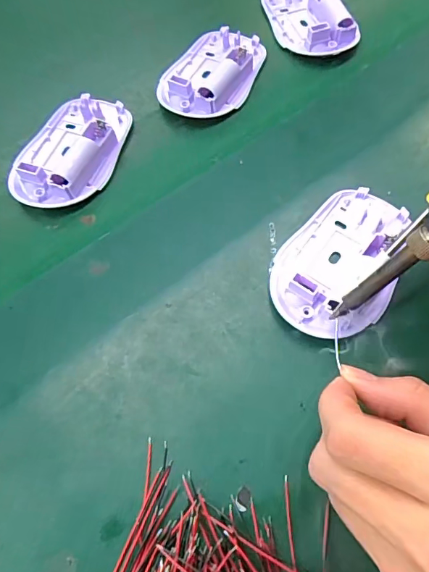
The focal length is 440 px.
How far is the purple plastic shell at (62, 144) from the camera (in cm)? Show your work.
Opposite edges: (121, 102), (29, 207)
Real span ~ 8.9 cm
Span in pixels = sqrt((121 - 29)**2 + (207 - 102)**2) = 140 px
Depth = focal length * real span / span in pixels = 440 * 8.9 / 140 = 28.0 cm
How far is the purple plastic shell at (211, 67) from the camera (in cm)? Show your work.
Opposite edges: (176, 114), (256, 35)
Real span ~ 8.0 cm
Span in pixels = sqrt((256 - 176)**2 + (114 - 35)**2) = 112 px
Depth = focal length * real span / span in pixels = 440 * 8.0 / 112 = 31.4 cm
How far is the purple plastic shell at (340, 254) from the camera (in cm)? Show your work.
Opposite edges: (378, 197), (303, 333)
Real span ~ 8.5 cm
Span in pixels = sqrt((378 - 303)**2 + (333 - 197)**2) = 155 px
Depth = focal length * real span / span in pixels = 440 * 8.5 / 155 = 24.1 cm
